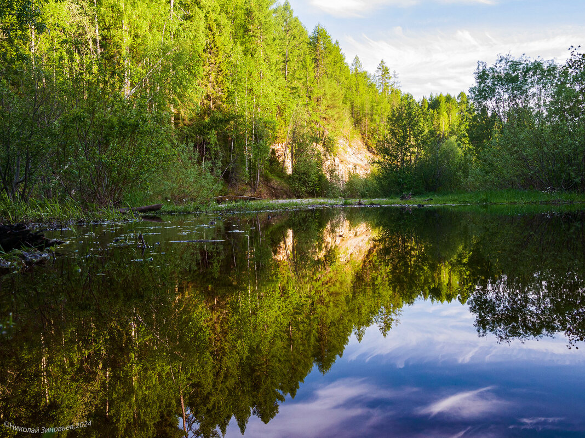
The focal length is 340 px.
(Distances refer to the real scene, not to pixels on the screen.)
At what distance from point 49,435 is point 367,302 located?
8.05ft

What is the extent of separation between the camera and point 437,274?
13.9 feet

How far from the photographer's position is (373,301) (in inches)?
126

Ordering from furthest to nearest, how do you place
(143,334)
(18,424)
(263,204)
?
1. (263,204)
2. (143,334)
3. (18,424)

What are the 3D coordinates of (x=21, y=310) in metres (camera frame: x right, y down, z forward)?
(-2.40, 0.81, 3.00)

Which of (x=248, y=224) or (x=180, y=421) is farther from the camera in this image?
(x=248, y=224)

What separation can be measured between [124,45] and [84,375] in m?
23.0

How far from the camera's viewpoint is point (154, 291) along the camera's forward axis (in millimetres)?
3582

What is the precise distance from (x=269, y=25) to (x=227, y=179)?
17.3 meters

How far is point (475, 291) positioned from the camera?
345cm

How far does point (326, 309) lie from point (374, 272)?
5.09ft

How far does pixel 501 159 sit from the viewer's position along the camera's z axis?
75.8 ft

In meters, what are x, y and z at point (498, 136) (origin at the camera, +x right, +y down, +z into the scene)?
(16.54, -6.63, 27.27)

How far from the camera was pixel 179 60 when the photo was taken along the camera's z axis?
19.8 metres

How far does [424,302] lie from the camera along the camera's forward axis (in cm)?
324

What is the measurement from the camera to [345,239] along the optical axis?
25.0 ft

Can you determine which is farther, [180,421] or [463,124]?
[463,124]

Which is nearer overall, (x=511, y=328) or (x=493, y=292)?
(x=511, y=328)

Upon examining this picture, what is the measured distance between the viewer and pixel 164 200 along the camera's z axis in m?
18.1

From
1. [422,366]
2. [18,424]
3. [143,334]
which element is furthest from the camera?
[143,334]

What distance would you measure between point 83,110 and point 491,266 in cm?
1156

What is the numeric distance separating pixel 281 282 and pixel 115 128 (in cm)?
996

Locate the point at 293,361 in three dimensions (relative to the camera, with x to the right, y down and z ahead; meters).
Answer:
(0.01, 0.89, 2.13)
